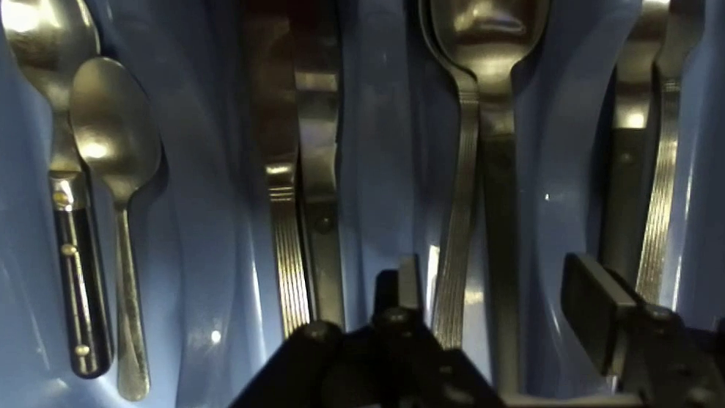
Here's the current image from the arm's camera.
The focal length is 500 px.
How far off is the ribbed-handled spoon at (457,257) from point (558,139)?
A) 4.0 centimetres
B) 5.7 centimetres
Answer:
B
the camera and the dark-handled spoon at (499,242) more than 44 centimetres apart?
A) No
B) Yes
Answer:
A
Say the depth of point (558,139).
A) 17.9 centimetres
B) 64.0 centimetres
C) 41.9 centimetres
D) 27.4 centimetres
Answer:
A
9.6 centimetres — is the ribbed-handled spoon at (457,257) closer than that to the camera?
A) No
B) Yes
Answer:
A
